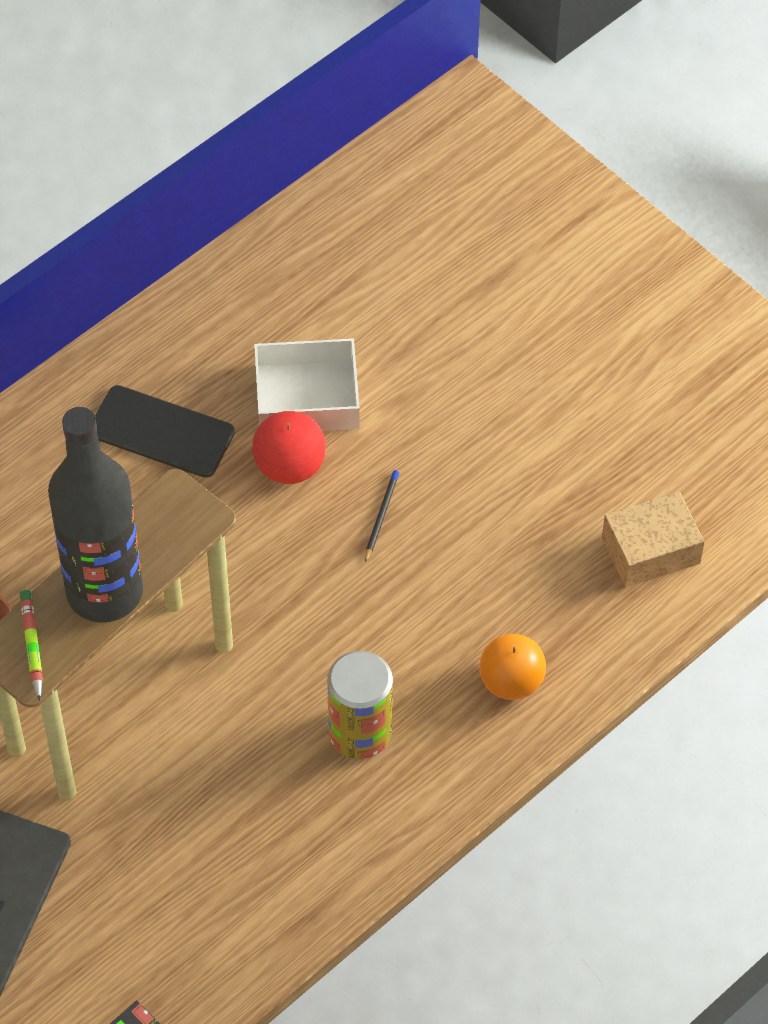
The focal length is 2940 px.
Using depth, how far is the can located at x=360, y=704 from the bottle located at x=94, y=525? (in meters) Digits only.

0.39

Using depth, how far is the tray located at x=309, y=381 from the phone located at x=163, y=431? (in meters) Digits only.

0.18

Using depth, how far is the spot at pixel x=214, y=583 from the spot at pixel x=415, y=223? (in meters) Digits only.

0.62

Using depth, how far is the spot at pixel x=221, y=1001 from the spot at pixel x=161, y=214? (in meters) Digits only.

0.90

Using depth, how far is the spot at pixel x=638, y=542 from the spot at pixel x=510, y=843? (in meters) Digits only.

0.85

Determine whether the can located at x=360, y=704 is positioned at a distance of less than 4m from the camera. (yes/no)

Yes.

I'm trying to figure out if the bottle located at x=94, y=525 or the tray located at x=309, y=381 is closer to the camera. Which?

bottle

